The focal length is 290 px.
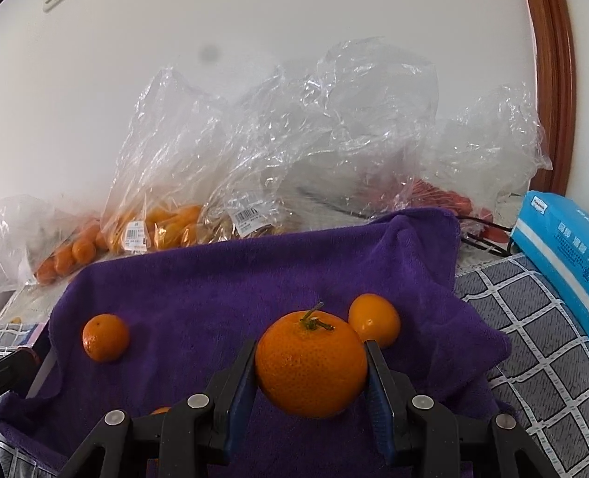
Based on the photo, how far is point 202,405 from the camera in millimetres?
69

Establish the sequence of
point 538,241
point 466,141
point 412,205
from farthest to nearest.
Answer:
point 466,141 > point 412,205 > point 538,241

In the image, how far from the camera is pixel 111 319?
18.3 centimetres

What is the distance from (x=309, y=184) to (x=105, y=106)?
1.144ft

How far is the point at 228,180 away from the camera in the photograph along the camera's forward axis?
29.0 cm

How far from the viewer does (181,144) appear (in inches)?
12.42

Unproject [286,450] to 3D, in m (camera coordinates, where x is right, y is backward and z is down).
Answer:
(-0.006, -0.116, 0.106)

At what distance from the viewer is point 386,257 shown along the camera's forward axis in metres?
0.213

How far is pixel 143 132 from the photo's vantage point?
293 mm

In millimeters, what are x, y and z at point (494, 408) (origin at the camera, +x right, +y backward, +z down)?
(90, -88, 73)

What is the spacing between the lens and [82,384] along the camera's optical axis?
0.519 feet

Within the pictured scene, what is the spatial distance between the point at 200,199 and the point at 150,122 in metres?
0.117

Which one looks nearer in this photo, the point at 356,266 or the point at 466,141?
the point at 356,266

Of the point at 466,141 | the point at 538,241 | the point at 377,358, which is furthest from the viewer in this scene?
the point at 466,141

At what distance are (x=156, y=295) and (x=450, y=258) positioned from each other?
266mm

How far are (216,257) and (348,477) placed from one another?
199 millimetres

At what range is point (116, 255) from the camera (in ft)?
1.151

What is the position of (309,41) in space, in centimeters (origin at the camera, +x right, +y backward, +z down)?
(1.5, -30.9, -26.0)

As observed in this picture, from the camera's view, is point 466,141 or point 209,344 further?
point 466,141

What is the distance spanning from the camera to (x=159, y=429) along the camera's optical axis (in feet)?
0.205

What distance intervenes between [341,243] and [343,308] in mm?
62

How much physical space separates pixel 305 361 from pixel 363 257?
15.4cm

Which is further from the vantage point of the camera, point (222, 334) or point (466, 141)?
point (466, 141)
